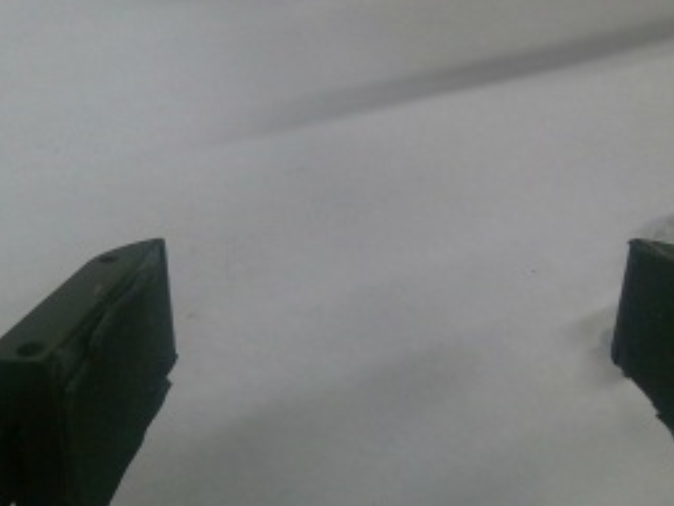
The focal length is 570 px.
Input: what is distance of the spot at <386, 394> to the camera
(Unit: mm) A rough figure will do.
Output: 132 mm
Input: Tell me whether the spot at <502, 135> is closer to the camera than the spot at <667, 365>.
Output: no
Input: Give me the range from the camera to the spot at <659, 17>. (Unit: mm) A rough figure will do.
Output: 221 mm
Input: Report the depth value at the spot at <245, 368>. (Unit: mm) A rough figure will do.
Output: 133 mm
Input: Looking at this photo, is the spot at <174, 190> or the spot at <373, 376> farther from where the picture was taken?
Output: the spot at <174, 190>
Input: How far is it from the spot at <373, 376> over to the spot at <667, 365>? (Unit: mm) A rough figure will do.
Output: 64 mm
